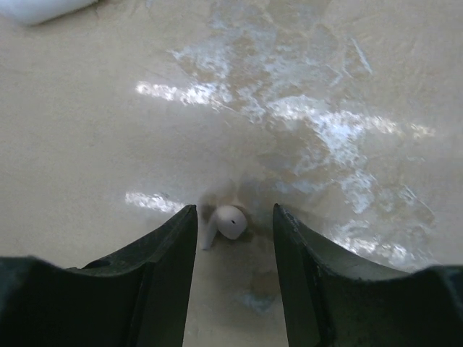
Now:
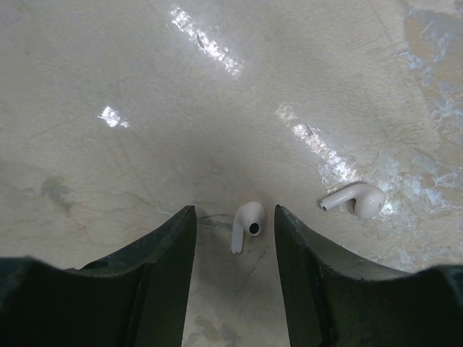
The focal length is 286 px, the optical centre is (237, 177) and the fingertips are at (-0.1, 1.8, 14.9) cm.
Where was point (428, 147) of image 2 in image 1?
[268, 148]
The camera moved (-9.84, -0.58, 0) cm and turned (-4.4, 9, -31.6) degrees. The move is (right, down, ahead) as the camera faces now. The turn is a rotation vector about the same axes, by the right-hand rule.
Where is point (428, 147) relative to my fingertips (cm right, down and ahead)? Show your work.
Match in image 1: (268, 148)
Lens distortion: small
With the camera's turn undone = (268, 148) rotated by (4.4, -9, 31.6) degrees = (242, 136)
Disparity in x = 242 − 428 = -186 px
Pixels from centre = 242 − 237 = 5 px
Depth = (focal length × move right − pixels from centre × move ahead) ÷ disparity = (286 × (-9.84) − 5 × 0) ÷ (-186) = (-2814.24 − 0) ÷ (-186) = -2814.24 ÷ (-186) = 15.1 cm
Right of the camera ≈ 10.3 cm
Down from the camera ≈ -1.7 cm
Offset = (right, down, depth) − fingertips = (10.3, -1.7, 15.1) − (-0.1, 1.8, 14.9) = (10.4, -3.5, 0.2) cm
Would the fingertips close on that exact spot? no
